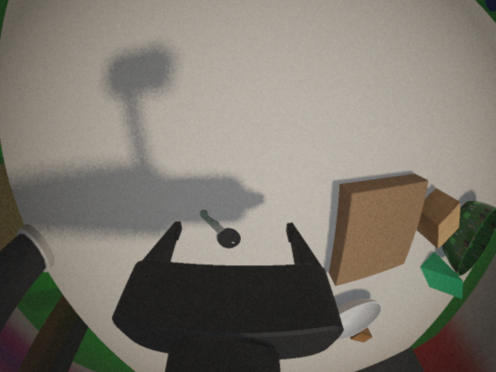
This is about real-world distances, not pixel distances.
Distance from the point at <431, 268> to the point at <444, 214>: 16.1 cm
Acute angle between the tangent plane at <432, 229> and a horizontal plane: 90°
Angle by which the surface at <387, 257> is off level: 0°
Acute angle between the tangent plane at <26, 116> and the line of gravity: 90°
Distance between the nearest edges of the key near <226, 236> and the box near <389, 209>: 10.9 cm
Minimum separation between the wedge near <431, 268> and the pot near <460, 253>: 0.7 cm
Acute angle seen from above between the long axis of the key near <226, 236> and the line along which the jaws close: 61°
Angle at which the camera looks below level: 69°
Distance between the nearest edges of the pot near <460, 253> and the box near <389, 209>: 13.2 cm
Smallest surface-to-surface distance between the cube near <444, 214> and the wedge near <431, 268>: 10.2 cm
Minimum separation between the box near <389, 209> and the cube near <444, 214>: 1.5 cm
